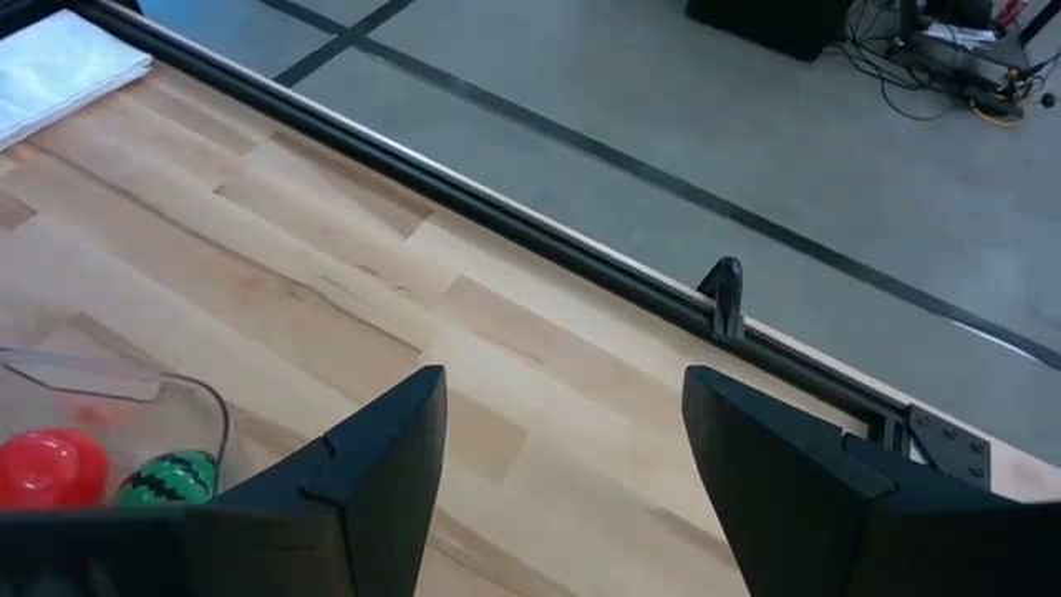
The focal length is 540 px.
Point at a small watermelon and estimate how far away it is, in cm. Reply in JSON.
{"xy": [174, 478], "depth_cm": 27.4}
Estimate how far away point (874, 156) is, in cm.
205.4
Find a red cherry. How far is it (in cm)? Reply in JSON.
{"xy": [53, 458], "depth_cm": 28.8}
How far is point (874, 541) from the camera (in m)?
0.058
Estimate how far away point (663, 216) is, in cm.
171.8
